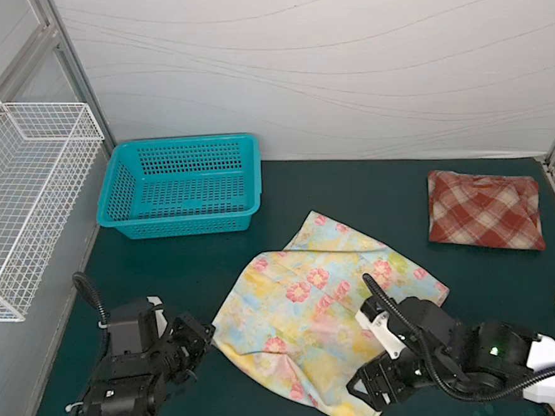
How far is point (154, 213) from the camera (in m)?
1.125
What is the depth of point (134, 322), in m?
0.599
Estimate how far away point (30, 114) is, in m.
0.786
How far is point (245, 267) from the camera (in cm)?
96.0
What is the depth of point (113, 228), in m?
1.013
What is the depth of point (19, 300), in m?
0.597
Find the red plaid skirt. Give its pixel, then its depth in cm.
(487, 209), 110.3 cm
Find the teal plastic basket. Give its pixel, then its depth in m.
(206, 185), 1.188 m
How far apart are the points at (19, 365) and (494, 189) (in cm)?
108.4
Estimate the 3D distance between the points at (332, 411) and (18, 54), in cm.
87.7
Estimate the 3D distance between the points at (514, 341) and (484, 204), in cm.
61.9
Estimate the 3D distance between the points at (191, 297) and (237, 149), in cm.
43.6
